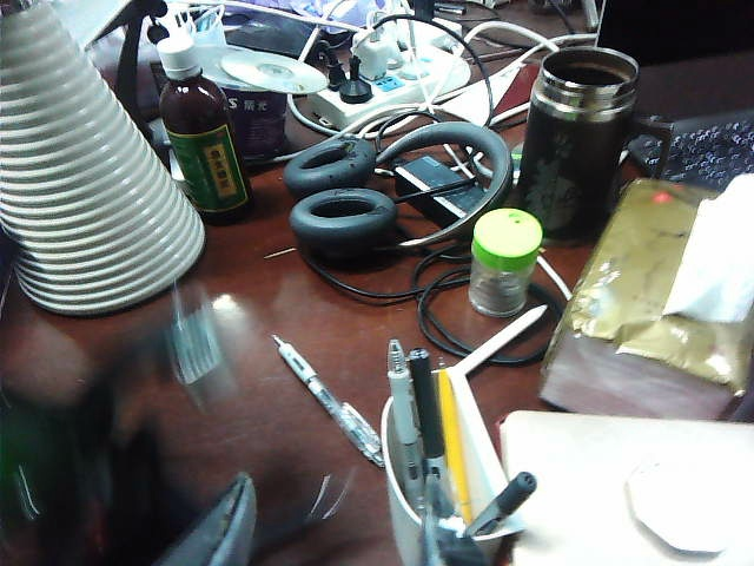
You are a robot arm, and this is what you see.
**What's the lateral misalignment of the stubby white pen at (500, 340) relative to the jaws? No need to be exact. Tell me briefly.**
Estimate: 9 centimetres right.

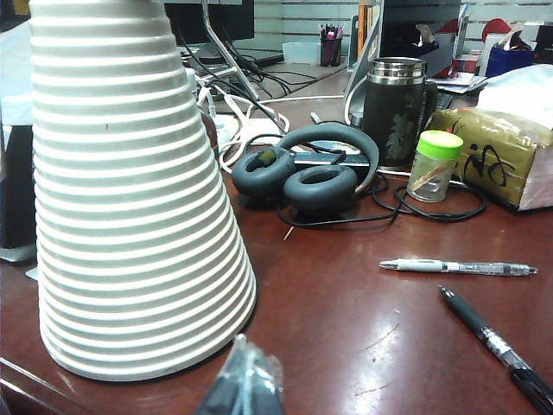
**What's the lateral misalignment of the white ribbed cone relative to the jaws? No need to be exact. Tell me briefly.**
Estimate: 8 centimetres left.

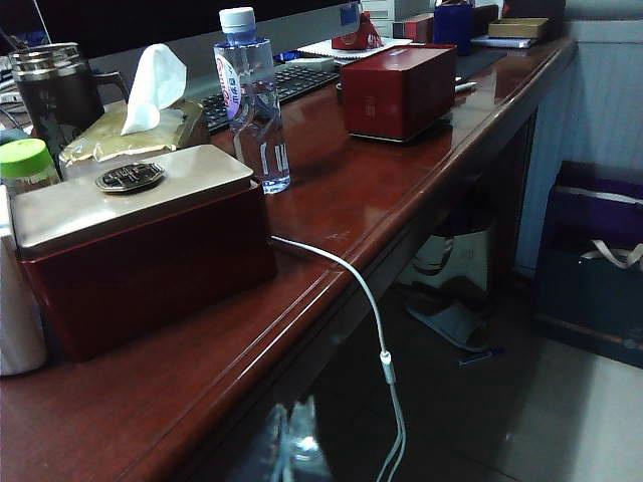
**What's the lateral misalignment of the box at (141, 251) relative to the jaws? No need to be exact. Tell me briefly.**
Estimate: 12 centimetres left.

